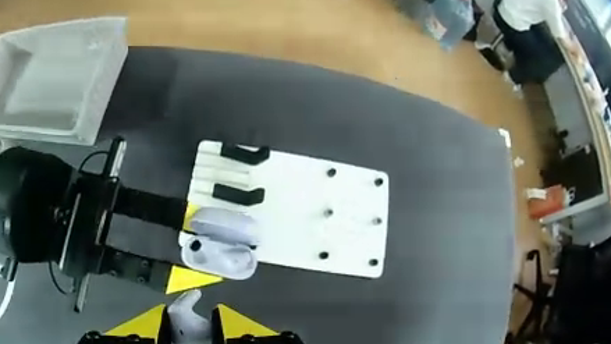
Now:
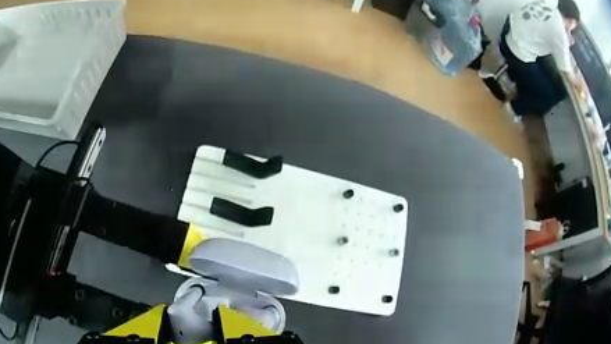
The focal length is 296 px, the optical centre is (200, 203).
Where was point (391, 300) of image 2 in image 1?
[377, 263]
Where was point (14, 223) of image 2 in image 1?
[69, 211]
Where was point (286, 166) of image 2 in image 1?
[273, 153]
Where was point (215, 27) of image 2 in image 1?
[211, 22]
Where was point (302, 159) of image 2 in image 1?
[290, 145]
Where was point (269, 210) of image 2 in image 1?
[261, 191]
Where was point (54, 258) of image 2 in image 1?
[98, 232]
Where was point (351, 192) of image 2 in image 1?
[334, 171]
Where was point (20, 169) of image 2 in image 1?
[72, 174]
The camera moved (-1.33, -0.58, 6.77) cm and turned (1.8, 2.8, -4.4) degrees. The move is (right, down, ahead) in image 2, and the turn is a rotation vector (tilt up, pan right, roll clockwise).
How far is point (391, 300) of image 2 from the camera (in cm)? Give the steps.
Same point in image 1: (377, 263)
Lens distortion: too large to triangulate
Depth ≈ 30.1 cm
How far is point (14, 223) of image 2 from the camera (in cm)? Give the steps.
Same point in image 1: (69, 211)
Lens distortion: too large to triangulate
Depth ≈ 12.1 cm
